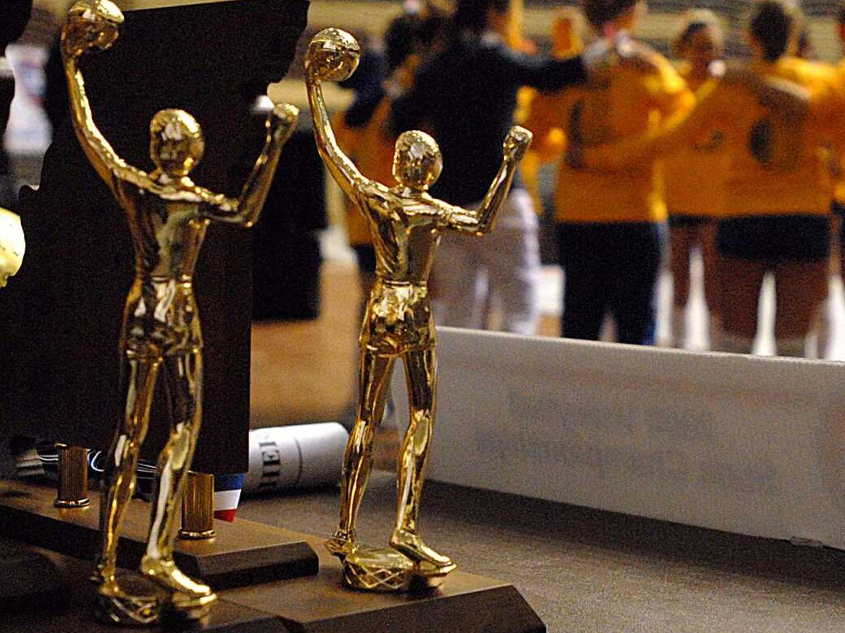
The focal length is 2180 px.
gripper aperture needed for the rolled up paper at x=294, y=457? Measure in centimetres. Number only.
2.9

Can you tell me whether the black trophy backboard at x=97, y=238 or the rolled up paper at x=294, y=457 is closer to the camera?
black trophy backboard

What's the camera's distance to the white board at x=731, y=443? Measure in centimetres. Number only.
89.4

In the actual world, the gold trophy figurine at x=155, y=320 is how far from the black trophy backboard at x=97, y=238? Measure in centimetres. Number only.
9.3

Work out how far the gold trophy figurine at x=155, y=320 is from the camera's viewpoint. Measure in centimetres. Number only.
70.1

